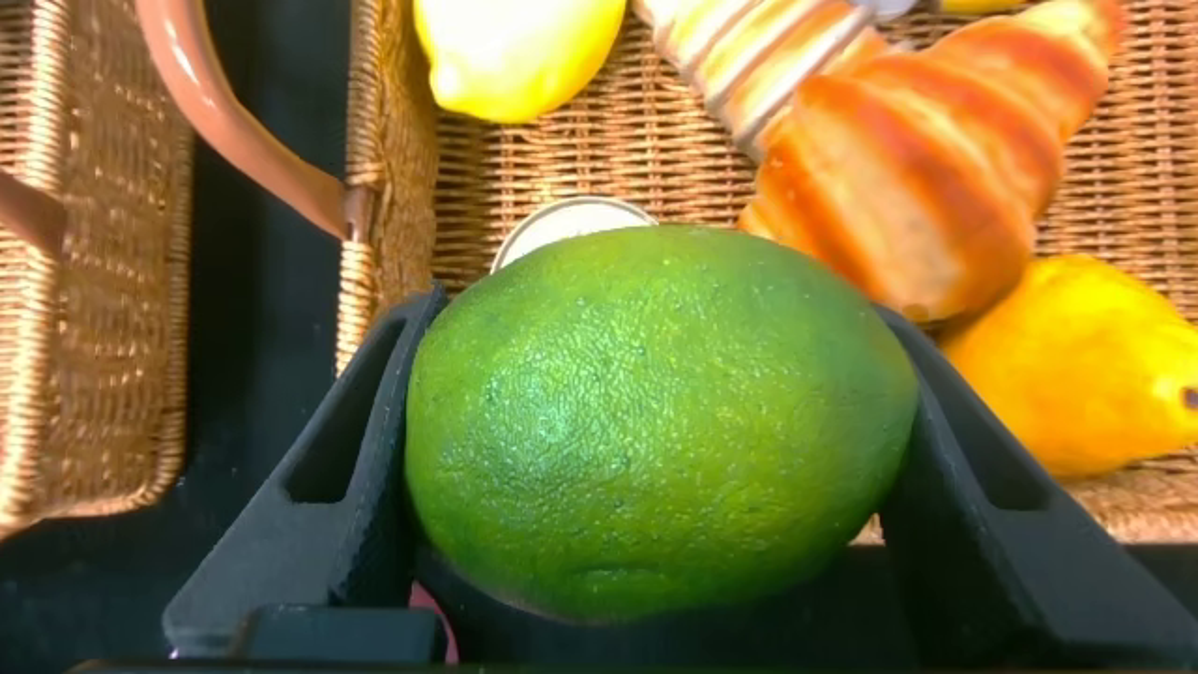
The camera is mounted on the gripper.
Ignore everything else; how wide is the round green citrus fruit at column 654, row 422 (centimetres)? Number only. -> 7.3
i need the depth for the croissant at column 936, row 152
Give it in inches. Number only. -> 6.2
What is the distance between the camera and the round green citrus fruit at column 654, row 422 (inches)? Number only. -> 2.9
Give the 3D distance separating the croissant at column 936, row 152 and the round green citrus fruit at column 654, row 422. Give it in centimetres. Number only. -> 13.1
